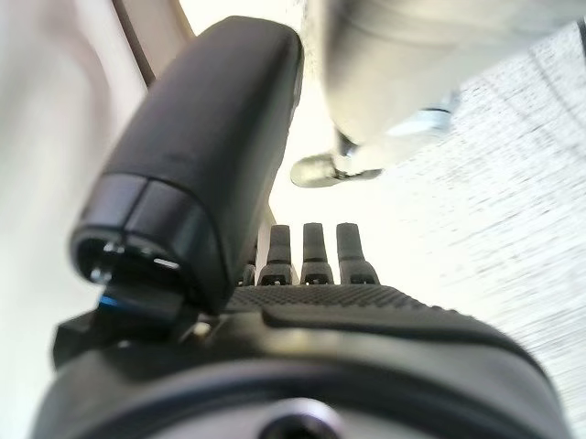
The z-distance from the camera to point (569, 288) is 0.502 m.
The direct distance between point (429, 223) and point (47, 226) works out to 0.613 m.
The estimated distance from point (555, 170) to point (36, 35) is 0.833 m.
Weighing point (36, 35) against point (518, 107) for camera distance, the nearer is point (36, 35).
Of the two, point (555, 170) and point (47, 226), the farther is point (555, 170).
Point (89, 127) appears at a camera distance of 0.352 m.
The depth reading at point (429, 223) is 0.554 m.
